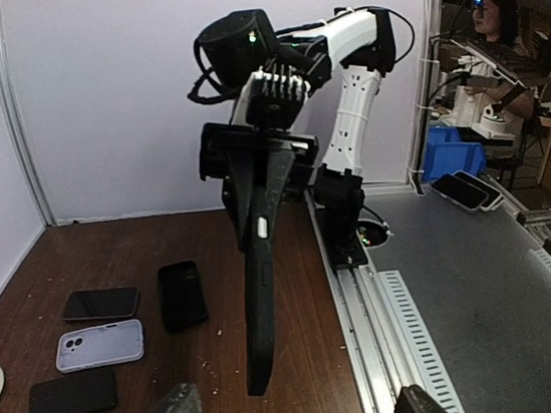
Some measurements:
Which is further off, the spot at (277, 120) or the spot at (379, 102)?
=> the spot at (379, 102)
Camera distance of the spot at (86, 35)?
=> 62.1 centimeters
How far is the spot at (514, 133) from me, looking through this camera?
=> 114.9 centimeters
